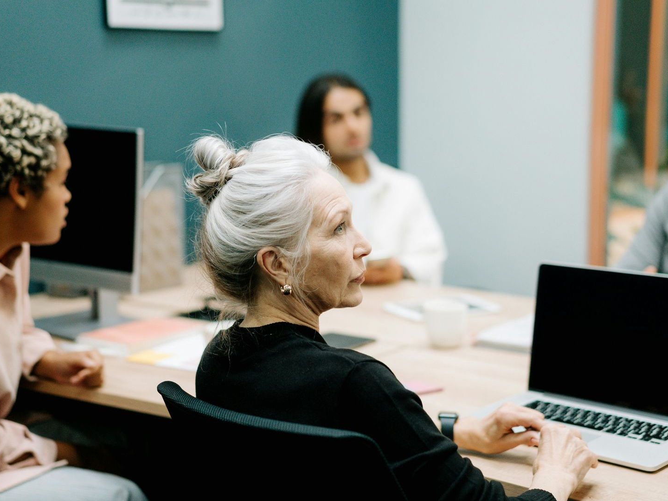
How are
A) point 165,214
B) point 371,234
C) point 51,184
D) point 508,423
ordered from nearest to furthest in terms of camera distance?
point 508,423 < point 51,184 < point 165,214 < point 371,234

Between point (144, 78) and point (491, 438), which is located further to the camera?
point (144, 78)

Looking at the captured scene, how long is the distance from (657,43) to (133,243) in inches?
99.4

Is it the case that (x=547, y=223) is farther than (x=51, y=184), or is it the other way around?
(x=547, y=223)

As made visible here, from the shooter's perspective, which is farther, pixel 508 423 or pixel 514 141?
pixel 514 141

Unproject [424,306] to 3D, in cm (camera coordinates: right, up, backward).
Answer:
(23, -14, -215)

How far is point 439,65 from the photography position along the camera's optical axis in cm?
403

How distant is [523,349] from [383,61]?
7.46ft

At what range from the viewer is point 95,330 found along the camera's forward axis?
2.28 metres

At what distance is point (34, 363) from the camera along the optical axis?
2.00m

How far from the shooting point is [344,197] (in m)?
1.38

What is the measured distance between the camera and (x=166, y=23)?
300 cm

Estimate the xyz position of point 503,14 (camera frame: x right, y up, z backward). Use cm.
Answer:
(76, 106, -380)

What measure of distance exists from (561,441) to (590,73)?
8.54 feet

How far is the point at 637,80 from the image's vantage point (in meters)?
3.67

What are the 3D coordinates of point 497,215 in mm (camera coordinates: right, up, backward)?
(773, 165, -3989)

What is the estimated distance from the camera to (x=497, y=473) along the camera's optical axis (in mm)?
1413

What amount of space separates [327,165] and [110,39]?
5.54 feet

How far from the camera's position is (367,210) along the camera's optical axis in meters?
3.38

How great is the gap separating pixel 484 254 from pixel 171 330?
215 cm

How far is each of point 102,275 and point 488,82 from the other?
2.25 metres

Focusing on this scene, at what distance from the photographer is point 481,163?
399 cm

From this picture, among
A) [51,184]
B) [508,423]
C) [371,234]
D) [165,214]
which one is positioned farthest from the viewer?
[371,234]
